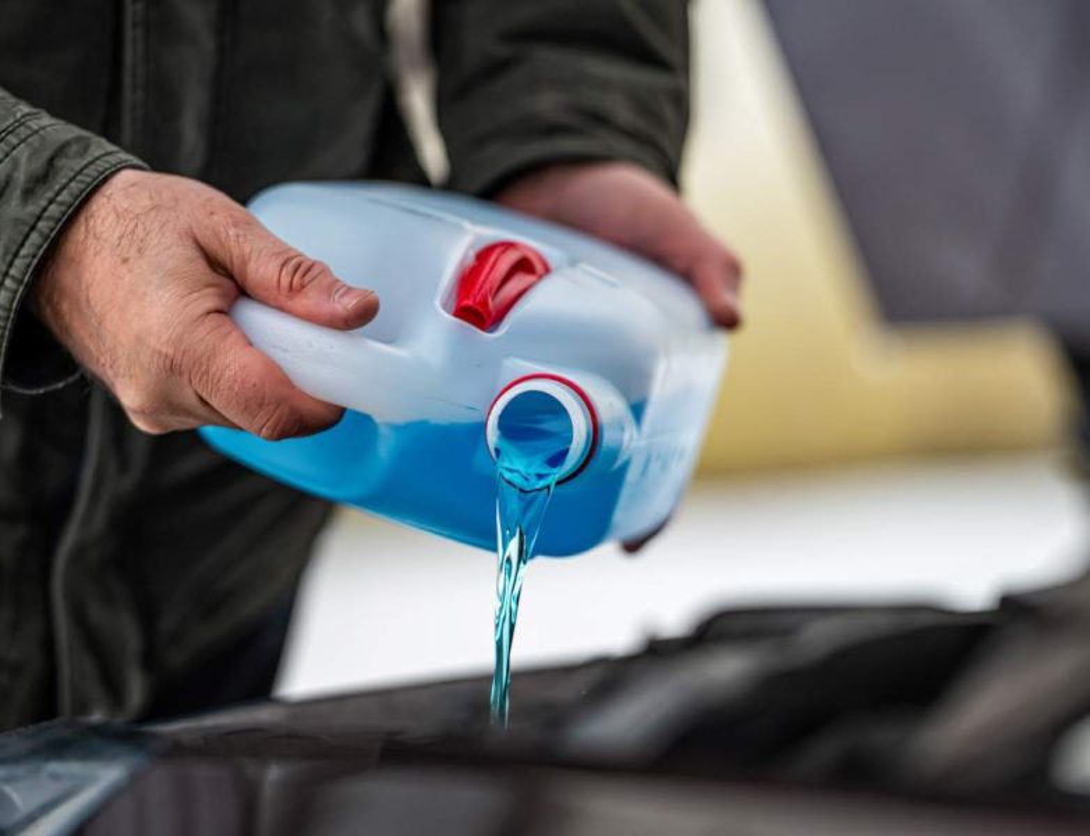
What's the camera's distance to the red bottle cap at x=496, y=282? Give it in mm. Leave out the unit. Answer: 831
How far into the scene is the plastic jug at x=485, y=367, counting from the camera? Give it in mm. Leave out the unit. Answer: 819
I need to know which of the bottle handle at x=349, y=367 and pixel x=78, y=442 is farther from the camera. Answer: pixel x=78, y=442
